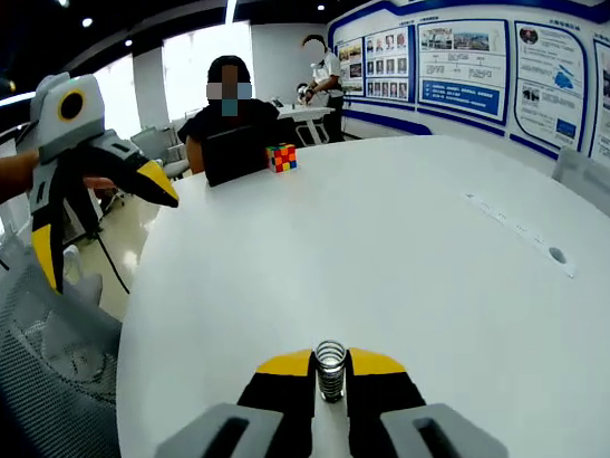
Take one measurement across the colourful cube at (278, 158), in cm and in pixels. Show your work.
Actual size ≈ 6.8 cm
Opposite edges: (267, 160), (296, 156)
Apparent size = √((296 − 267)² + (160 − 156)²) = 29 px
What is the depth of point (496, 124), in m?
1.562
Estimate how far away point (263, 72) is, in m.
3.441
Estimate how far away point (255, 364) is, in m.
0.167
